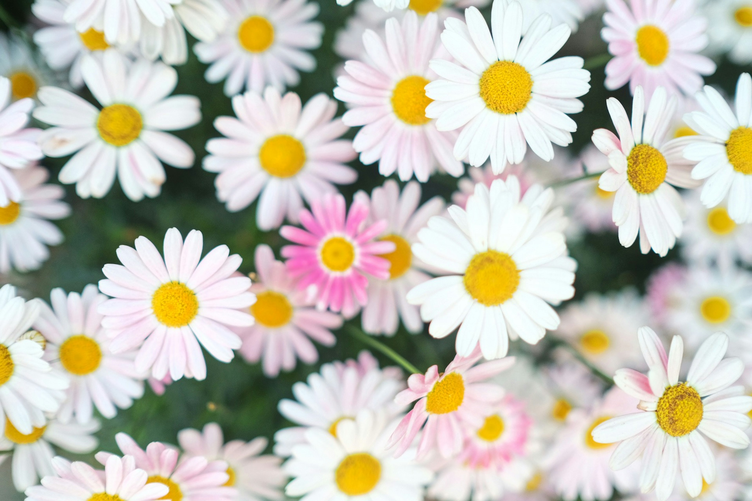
### Tell me how far into the scene the daisy flower at (495, 269) sits, measured from the camera. Answer in meters. Roughly is fine. Return JSON.
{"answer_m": 0.20}

### the depth at the surface at (387, 315)? Answer in meters. Roughly is fine. Return JSON.
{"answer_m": 0.23}

### Quick one: depth of the bright white bloom at (118, 127)? Answer in meters. Roughly is fine. Return JSON.
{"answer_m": 0.22}

### Where along the depth axis is the pale pink daisy at (174, 304), counting from the camera? Answer in meters. Roughly is fine. Return JSON.
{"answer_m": 0.20}

### For the daisy center disc at (491, 278) and the green stem at (381, 348), which is farther from the camera? Return JSON.
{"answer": "green stem"}

### Tell me if the surface at (114, 161) is farther away than the surface at (742, 50). Return JSON.
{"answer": false}

### what is distance of the surface at (117, 52) to the camera
Answer in meters. Roughly is fine. Return JSON.
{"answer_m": 0.22}

